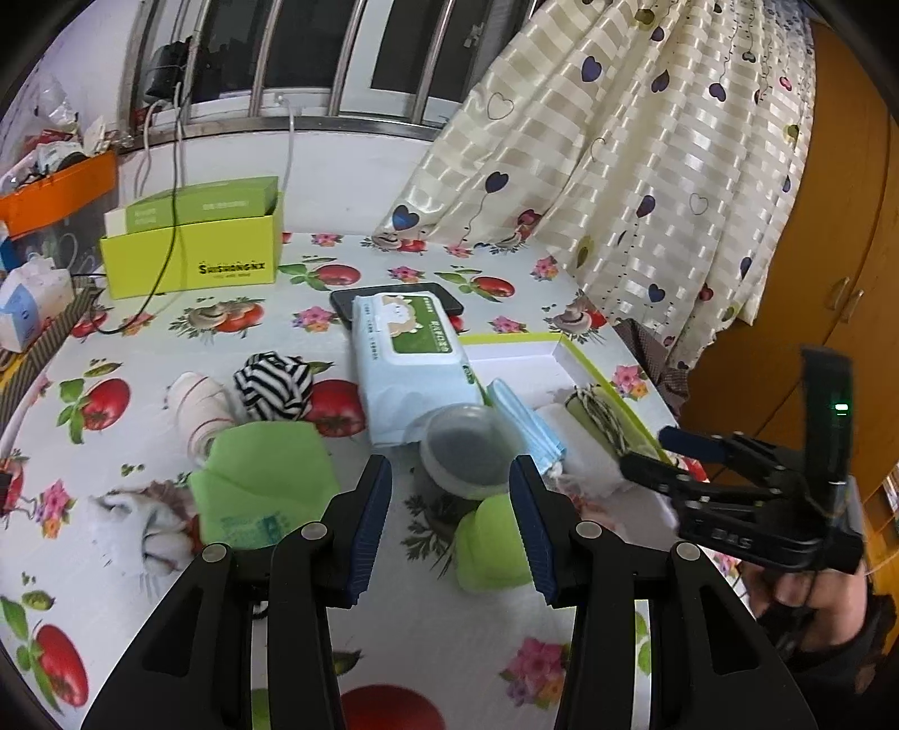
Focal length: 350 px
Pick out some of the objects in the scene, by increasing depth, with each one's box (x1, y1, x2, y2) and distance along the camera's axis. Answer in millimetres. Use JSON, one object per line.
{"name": "light green cloth", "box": [454, 493, 532, 592], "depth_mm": 161}
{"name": "light green cloth", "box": [189, 422, 339, 549], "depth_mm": 178}
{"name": "white bandage roll", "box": [167, 372, 237, 466], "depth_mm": 197}
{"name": "clear plastic container", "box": [420, 404, 523, 501], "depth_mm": 212}
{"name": "black white striped cloth", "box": [234, 352, 312, 421], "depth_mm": 237}
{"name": "wet wipes package", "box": [352, 292, 483, 446], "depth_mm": 255}
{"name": "blue face mask", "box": [487, 378, 565, 474], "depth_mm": 259}
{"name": "white bandage roll", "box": [537, 404, 632, 498], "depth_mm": 266}
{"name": "yellow shoe box", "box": [100, 198, 283, 299], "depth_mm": 361}
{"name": "black smartphone", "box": [330, 282, 464, 329], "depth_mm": 387}

